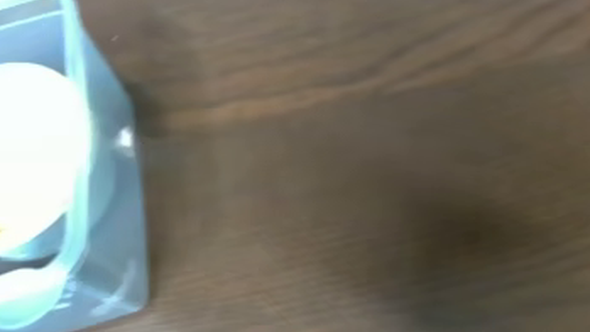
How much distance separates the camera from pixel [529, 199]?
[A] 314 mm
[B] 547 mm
A
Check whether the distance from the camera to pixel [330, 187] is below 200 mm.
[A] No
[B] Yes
A
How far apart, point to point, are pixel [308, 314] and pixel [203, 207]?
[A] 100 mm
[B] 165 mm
A
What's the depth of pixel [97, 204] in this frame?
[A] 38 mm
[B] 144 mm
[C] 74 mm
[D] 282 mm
D
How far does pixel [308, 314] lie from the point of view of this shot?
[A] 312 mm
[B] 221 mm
A
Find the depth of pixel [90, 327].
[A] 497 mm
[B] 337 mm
B
